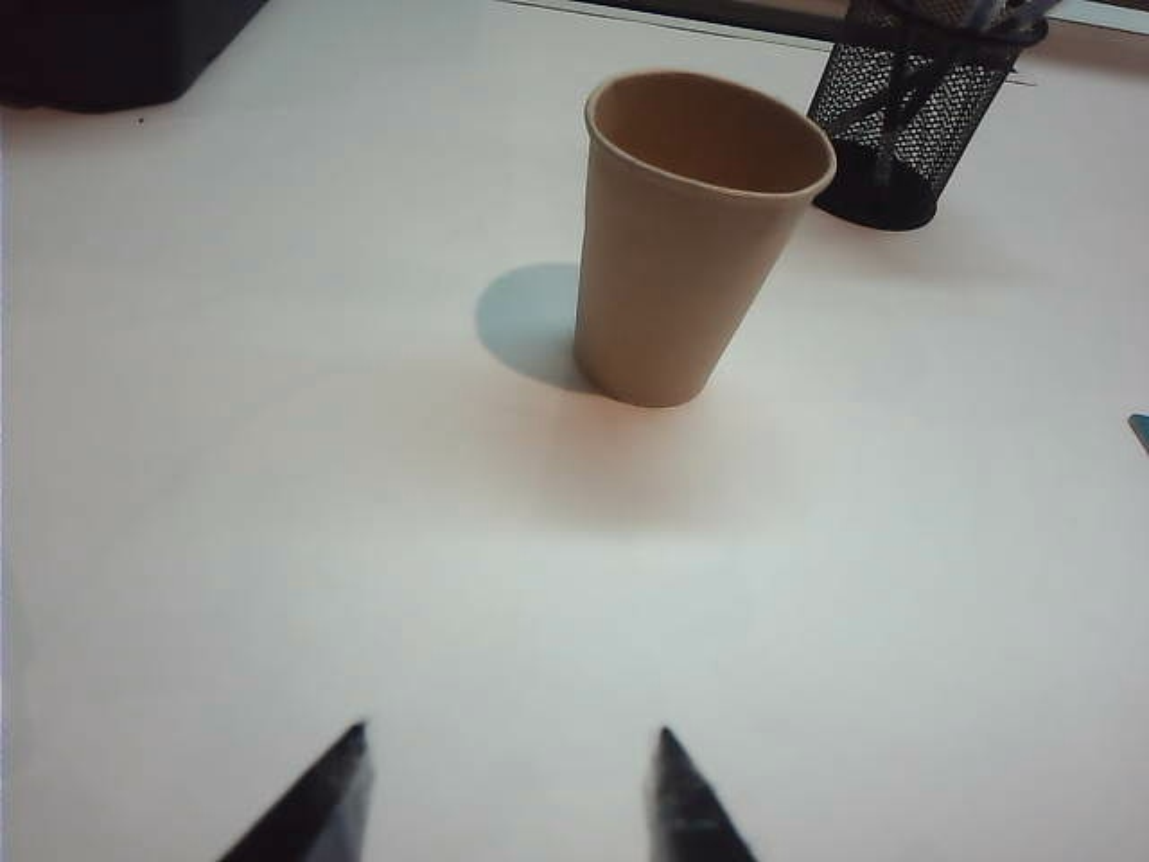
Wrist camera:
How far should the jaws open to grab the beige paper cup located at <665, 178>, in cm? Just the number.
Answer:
6.1
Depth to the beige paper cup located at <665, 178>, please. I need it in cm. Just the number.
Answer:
22.0
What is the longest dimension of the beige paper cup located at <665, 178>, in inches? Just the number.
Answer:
4.2
